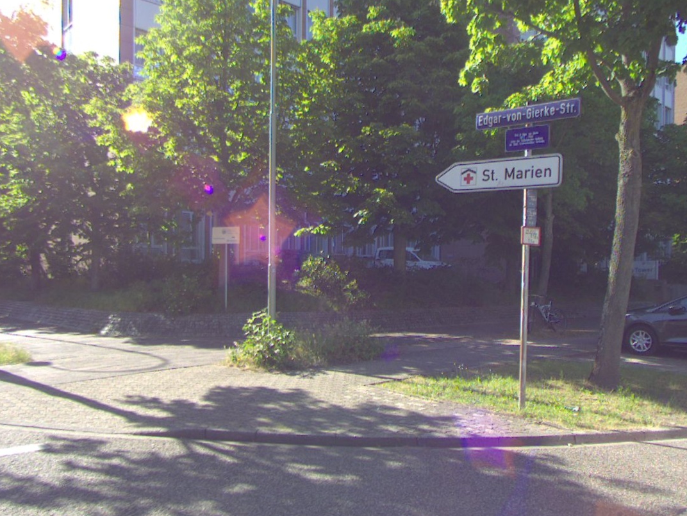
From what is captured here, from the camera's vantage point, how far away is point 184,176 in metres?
14.5

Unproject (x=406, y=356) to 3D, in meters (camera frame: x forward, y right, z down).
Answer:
(11.49, 1.14, 1.71)

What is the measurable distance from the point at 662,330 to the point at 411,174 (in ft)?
25.6

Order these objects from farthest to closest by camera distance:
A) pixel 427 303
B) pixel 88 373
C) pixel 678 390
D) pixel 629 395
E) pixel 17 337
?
pixel 427 303 > pixel 17 337 > pixel 88 373 > pixel 678 390 > pixel 629 395

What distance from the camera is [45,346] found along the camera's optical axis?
42.2ft

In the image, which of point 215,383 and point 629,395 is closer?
point 629,395

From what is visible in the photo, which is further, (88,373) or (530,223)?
(530,223)

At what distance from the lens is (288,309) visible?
16.0 meters

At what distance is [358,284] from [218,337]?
6.14 metres

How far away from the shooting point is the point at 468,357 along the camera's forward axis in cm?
1120

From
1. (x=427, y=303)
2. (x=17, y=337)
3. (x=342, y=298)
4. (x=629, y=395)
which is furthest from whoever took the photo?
(x=427, y=303)

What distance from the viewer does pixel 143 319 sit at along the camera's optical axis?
1531 cm

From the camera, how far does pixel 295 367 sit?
9900mm

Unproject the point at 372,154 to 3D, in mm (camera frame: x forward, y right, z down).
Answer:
(19013, 836, -2933)

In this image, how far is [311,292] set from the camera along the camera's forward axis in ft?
59.3

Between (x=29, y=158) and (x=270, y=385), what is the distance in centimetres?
1766

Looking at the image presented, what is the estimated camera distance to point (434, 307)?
19.3m

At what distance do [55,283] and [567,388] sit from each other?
76.0ft

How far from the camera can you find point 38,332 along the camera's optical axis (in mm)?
16392

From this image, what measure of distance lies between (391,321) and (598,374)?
883cm

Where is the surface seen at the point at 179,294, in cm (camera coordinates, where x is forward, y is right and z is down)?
(1594, -416, 90)

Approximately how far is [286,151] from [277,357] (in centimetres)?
612

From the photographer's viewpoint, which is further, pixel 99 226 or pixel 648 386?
pixel 99 226
